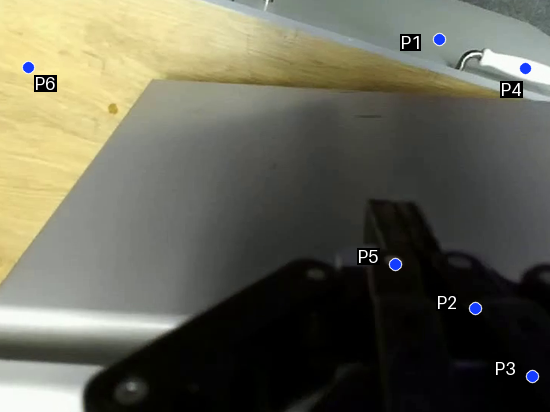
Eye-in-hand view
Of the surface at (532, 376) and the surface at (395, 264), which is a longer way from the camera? the surface at (395, 264)
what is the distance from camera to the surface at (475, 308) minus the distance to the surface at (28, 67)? -38.6 cm
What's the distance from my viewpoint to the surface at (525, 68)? 55.5 cm
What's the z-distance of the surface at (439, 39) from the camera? 63.5 cm
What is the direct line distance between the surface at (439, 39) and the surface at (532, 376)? 61.0 cm
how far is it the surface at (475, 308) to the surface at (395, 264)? 2.4 cm
